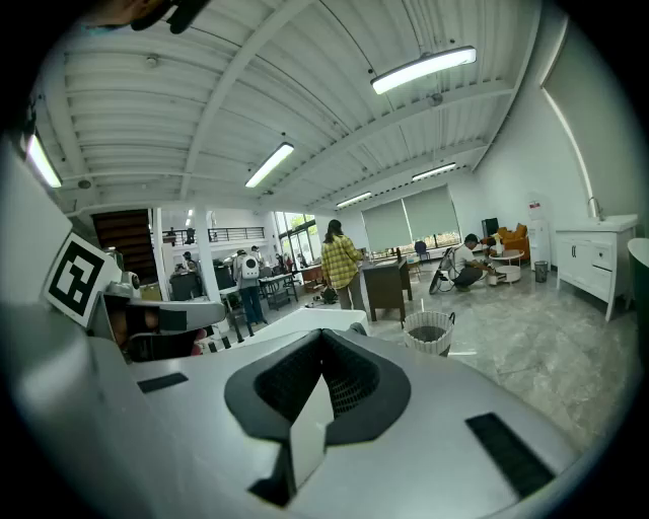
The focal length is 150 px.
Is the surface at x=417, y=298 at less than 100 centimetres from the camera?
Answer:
no
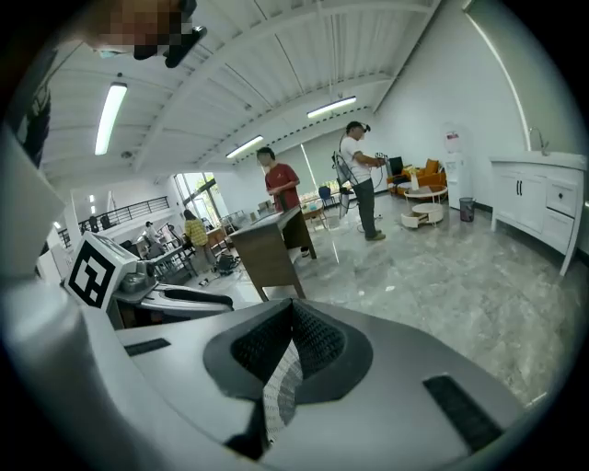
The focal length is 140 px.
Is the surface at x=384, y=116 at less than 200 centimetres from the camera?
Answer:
no
